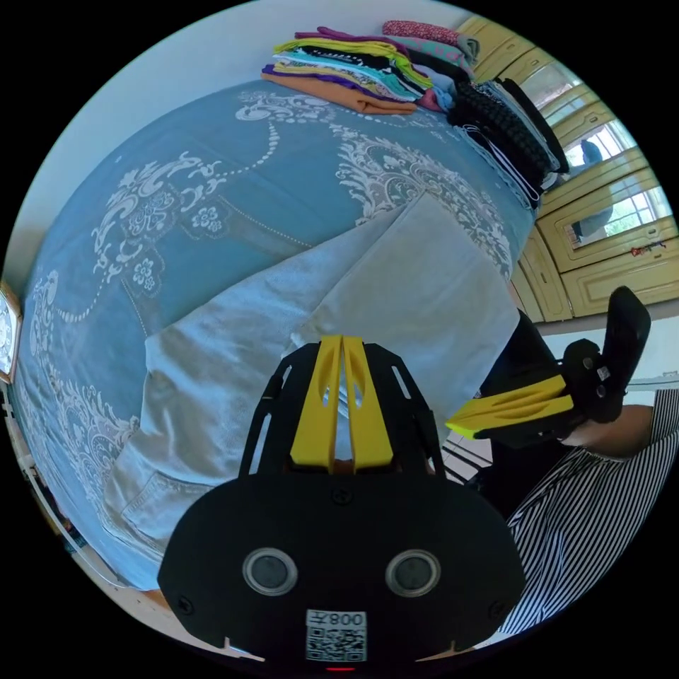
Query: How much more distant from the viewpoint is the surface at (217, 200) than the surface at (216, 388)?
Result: 41 mm.
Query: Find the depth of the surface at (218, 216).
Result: 264 mm.
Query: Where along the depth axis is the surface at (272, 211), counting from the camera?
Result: 287 mm.
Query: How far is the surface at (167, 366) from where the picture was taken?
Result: 207 mm.
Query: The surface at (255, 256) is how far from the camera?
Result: 276 mm.
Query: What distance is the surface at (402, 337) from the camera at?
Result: 293 mm.
